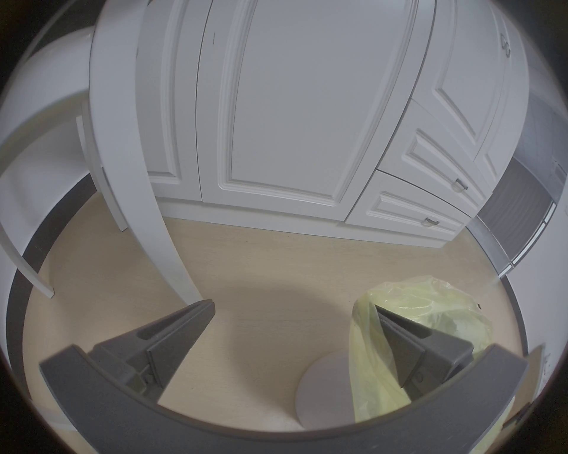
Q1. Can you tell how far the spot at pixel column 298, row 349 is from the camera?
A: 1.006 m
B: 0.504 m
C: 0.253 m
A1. C: 0.253 m

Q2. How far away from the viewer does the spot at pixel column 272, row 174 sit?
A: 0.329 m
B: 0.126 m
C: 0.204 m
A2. A: 0.329 m

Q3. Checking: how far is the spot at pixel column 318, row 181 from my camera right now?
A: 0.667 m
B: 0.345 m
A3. B: 0.345 m

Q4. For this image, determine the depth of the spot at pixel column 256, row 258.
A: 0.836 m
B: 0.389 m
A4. B: 0.389 m

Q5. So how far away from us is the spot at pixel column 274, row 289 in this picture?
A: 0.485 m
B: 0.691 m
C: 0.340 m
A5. C: 0.340 m

